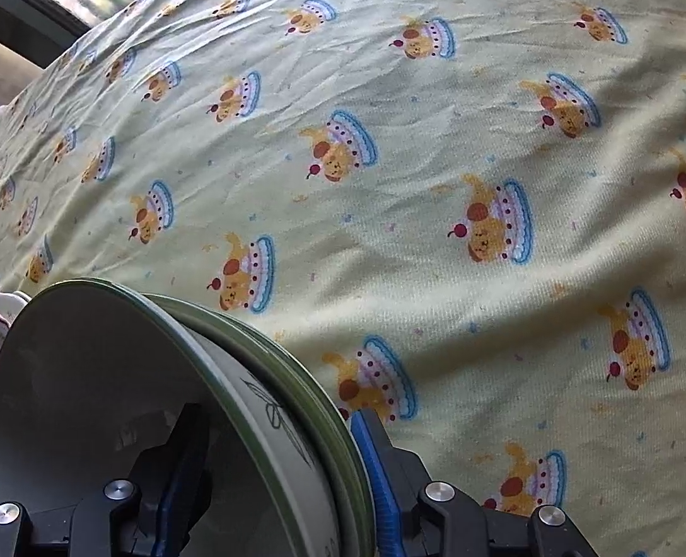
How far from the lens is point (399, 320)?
0.154 meters

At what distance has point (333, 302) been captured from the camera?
0.544 ft

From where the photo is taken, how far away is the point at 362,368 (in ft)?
0.507

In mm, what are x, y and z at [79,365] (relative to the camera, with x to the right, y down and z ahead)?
(-83, 26, 100)

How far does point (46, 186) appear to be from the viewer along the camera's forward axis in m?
0.266

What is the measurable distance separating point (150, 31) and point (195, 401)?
338 mm

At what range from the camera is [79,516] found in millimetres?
53

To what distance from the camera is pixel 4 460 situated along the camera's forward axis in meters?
0.085

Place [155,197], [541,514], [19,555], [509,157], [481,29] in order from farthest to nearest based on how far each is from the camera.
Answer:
[155,197]
[481,29]
[509,157]
[541,514]
[19,555]

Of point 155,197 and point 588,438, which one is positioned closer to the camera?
point 588,438

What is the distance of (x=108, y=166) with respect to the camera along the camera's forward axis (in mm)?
234

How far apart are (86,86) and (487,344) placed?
0.395 meters

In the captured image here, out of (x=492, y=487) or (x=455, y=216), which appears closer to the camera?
(x=492, y=487)

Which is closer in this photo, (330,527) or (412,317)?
(330,527)

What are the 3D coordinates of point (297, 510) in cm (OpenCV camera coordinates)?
(-0.7, 4.2, 6.1)

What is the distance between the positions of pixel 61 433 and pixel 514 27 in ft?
0.959

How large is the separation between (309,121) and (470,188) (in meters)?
0.090

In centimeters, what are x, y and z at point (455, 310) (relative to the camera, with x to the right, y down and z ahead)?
(4.5, 1.2, 14.8)

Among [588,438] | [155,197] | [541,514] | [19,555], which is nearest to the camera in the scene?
[19,555]

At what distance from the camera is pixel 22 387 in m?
0.091

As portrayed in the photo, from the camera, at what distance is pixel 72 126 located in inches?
10.74

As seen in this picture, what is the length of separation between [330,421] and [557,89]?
18.7cm

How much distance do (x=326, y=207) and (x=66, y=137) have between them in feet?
0.900
